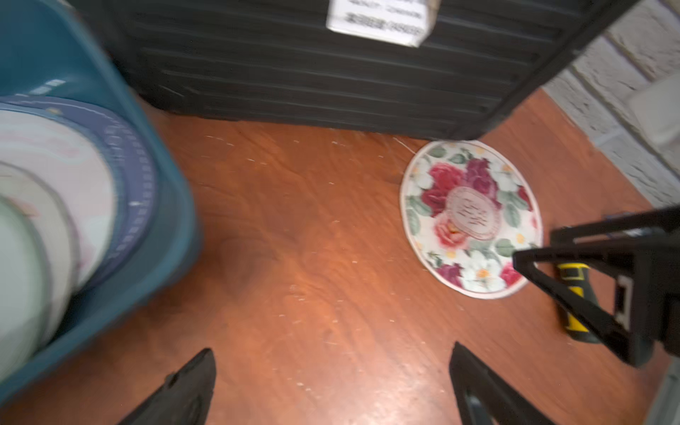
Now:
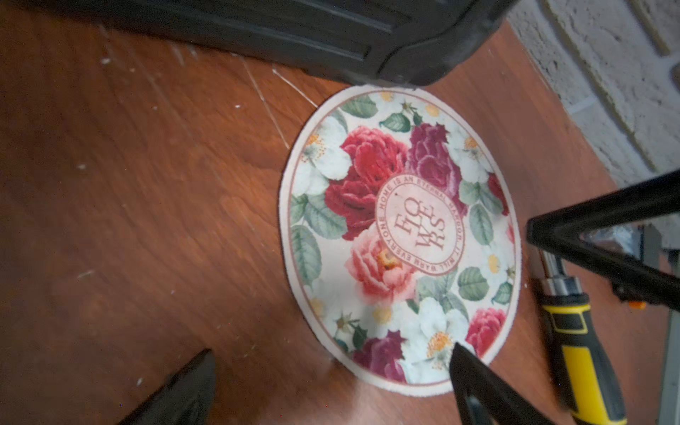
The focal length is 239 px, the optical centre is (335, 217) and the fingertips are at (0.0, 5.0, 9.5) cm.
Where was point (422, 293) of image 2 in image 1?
[472, 247]
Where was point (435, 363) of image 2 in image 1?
[480, 283]
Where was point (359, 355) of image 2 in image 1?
[439, 270]
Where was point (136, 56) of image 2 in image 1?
[343, 139]
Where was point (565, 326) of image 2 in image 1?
[567, 275]
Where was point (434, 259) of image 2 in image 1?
[480, 231]
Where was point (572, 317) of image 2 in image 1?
[572, 270]
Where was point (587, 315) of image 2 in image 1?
[584, 270]
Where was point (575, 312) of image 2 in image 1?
[575, 267]
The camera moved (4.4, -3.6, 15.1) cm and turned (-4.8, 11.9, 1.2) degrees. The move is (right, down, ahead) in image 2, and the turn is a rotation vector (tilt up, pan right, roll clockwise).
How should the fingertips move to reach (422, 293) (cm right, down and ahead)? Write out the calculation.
In image 1: (472, 247)
Lens distortion: small
Without the rotation = (472, 247) rotated by (4.8, -11.9, -1.2) degrees = (412, 223)
Disparity in y = 223 − 293 = -70 px
Pixels from centre = 223 − 217 = 6 px
Depth = (focal length × move down − pixels from centre × move ahead) / disparity = (239 × (-3.6) − 6 × 15.1) / (-70) = (-860.4 − 90.6) / (-70) = -951 / (-70) = 13.6 cm
Right of the camera ≈ 5.0 cm
Down from the camera ≈ 4.0 cm
Offset = (right, down, depth) − fingertips = (5.0, 4.0, 13.6) − (0.0, 5.0, 9.5) = (5.0, -1.0, 4.1) cm
Would closing now pinch that exact spot? no
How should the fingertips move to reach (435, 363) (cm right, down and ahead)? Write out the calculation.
In image 1: (480, 283)
Lens distortion: small
Without the rotation = (480, 283) rotated by (4.8, -11.9, -1.2) degrees = (418, 255)
Disparity in y = 255 − 363 = -108 px
Pixels from centre = 255 − 217 = 38 px
Depth = (focal length × move down − pixels from centre × move ahead) / disparity = (239 × (-3.6) − 38 × 15.1) / (-108) = (-860.4 − 573.8) / (-108) = -1434.2 / (-108) = 13.3 cm
Right of the camera ≈ 5.6 cm
Down from the camera ≈ 7.6 cm
Offset = (right, down, depth) − fingertips = (5.6, 7.6, 13.3) − (0.0, 5.0, 9.5) = (5.6, 2.6, 3.8) cm
Would closing now pinch that exact spot? no
